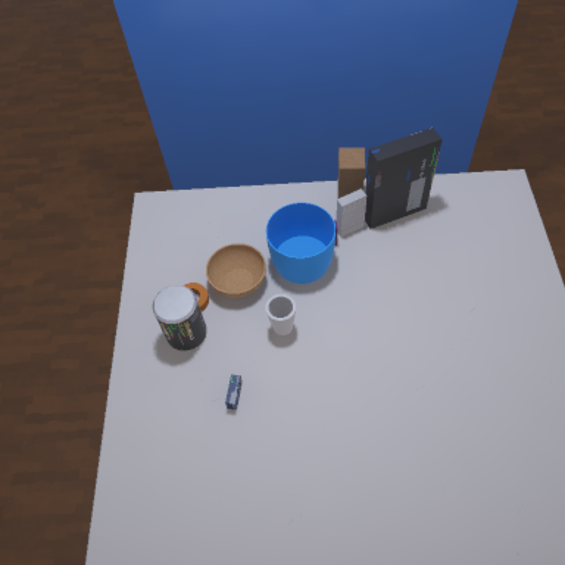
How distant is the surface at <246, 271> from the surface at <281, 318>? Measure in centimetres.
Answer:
17.4
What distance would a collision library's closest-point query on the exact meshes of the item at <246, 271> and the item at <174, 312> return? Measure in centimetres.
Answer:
4.8
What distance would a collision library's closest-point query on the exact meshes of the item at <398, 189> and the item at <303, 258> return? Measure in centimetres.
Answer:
9.1
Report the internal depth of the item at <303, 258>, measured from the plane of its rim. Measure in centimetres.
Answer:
9.1
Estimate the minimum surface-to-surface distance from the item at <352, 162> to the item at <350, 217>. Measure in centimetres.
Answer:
3.1
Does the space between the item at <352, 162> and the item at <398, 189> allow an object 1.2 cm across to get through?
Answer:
Yes
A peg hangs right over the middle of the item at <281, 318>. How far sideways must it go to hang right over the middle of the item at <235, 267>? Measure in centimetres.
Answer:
13.1
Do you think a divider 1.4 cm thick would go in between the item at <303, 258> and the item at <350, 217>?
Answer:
Yes
